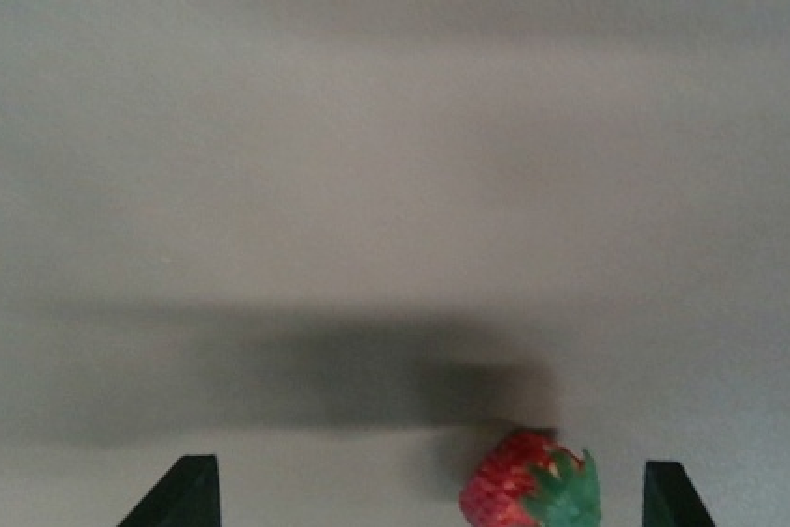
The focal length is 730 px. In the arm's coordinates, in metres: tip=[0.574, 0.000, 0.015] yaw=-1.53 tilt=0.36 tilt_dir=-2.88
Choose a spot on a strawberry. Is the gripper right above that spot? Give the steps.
Strawberry: pixel (529, 499)
Where the gripper would land: (436, 413)
Offset right in the image ≈ 0.021 m
Offset up in the image ≈ -0.008 m
Image right, in the arm's axes = (cos(yaw), sin(yaw)) = (cos(-1.53), sin(-1.53)) = (0.041, -0.999)
Image up, in the arm's axes = (-sin(yaw), cos(yaw)) = (0.999, 0.041)
Move = offset right × image right + offset up × image up = 0.021 × (0.041, -0.999) + (-0.008) × (0.999, 0.041) = (-0.007, -0.021) m
Target = tip + move = (0.574, 0.000) + (-0.007, -0.021) = (0.567, -0.021) m
Length of the move = √((-0.007)² + (-0.021)²) = 0.022 m
Lined up (within 0.02 m)? 0.022 ≥ 0.02, so no
